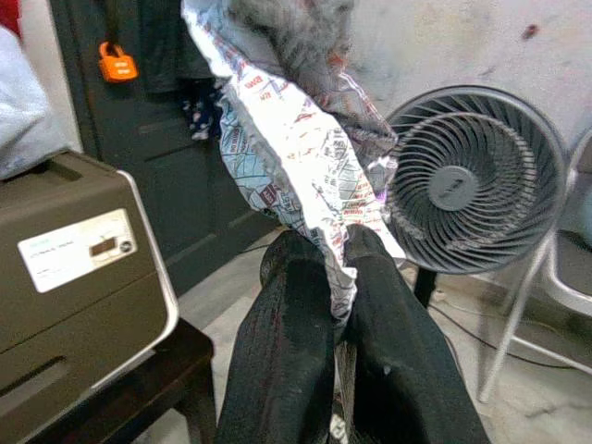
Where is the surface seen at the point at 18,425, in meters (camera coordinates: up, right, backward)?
(-0.178, -0.242, -0.331)

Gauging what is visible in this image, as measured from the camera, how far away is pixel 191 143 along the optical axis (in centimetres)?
108.2

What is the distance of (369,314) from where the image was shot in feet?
0.204

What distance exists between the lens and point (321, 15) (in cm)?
9.1

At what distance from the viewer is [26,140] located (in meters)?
0.400

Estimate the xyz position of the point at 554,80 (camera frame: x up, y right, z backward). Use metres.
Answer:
(0.371, 0.685, -0.997)

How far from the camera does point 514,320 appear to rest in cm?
94.8

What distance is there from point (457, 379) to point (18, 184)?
47.2 centimetres

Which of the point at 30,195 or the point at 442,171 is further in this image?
the point at 442,171

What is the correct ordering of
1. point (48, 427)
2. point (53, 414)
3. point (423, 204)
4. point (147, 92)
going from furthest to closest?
point (147, 92)
point (423, 204)
point (48, 427)
point (53, 414)

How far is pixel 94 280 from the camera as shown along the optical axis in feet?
1.211

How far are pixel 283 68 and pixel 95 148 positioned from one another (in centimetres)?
88.3

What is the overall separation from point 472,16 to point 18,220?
116.2cm

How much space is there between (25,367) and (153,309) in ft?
0.409

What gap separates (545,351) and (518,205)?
2.054ft

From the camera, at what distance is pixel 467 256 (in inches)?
20.95

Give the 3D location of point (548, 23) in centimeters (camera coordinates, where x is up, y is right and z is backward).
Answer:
(50.0, 63.8, -95.5)

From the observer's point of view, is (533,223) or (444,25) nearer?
(533,223)

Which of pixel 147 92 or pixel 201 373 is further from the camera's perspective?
pixel 147 92

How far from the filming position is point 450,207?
51.9cm

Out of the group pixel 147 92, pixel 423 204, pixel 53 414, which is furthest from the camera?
pixel 147 92

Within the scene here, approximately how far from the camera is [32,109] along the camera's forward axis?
0.408m

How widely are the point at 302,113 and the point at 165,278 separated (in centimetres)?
39.2
